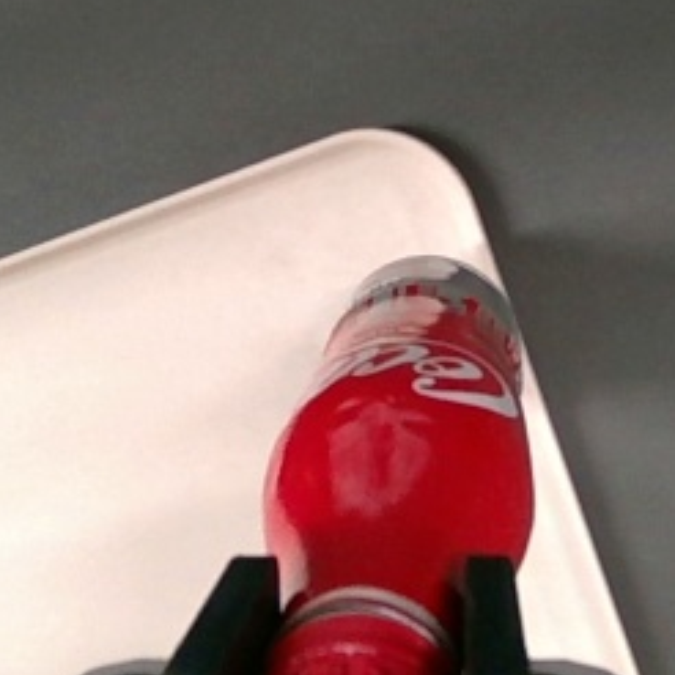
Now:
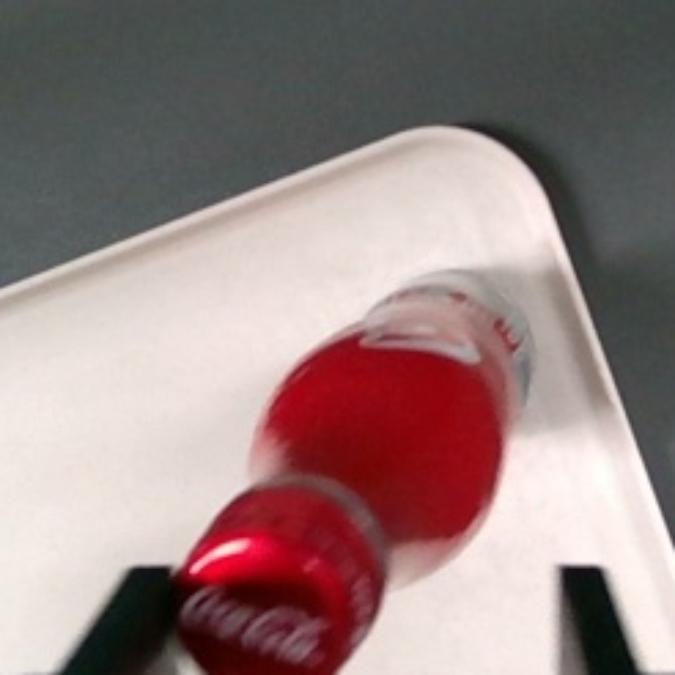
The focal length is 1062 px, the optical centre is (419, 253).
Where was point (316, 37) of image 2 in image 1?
[263, 41]
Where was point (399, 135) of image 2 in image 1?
[334, 137]
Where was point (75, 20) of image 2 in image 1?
[38, 21]
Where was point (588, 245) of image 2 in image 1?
[512, 239]
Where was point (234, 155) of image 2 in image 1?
[186, 149]
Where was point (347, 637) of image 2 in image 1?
moved
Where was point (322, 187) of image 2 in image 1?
[267, 182]
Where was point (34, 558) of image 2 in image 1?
out of view
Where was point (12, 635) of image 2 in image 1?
out of view
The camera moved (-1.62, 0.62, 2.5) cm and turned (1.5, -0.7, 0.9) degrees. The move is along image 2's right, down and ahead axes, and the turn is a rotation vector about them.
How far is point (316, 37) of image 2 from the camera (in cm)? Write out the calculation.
In image 1: (263, 41)
Lens distortion: small
Corrected for the turn = (263, 41) rotated by (-1.5, 0.7, -0.9) degrees = (274, 72)
Parallax in x = 274 − 316 = -42 px
Pixels from centre = 274 − 419 = -145 px
Depth = (focal length × move right − pixels from centre × move ahead) / parallax = (1062 × (-1.62) − (-145) × 2.5) / (-42) = (-1720.44 − (-362.5)) / (-42) = -1357.94 / (-42) = 32.3 cm
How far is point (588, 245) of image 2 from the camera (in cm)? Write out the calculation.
In image 1: (512, 239)
Lens distortion: small
Corrected for the turn = (512, 239) rotated by (-1.5, 0.7, -0.9) degrees = (525, 265)
Parallax in x = 525 − 588 = -63 px
Pixels from centre = 525 − 419 = 106 px
Depth = (focal length × move right − pixels from centre × move ahead) / parallax = (1062 × (-1.62) − 106 × 2.5) / (-63) = (-1720.44 − 265) / (-63) = -1985.44 / (-63) = 31.5 cm
